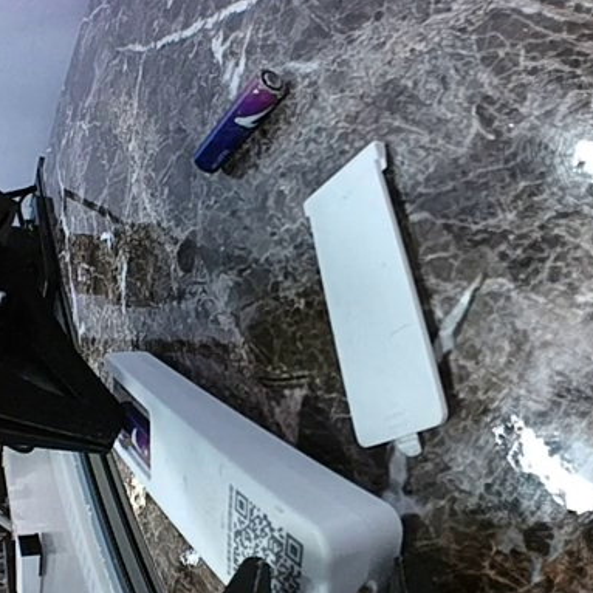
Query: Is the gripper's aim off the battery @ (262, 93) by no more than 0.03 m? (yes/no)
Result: no
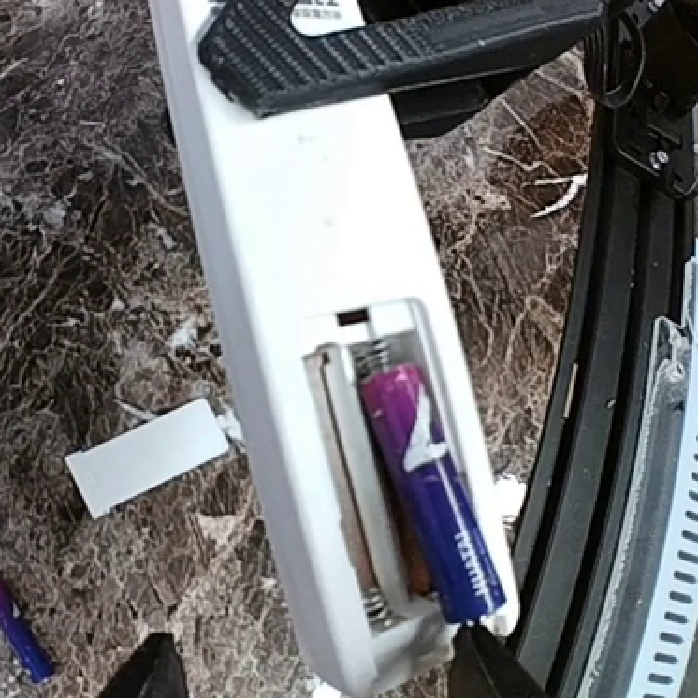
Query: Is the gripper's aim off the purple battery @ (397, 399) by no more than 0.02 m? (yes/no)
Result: no
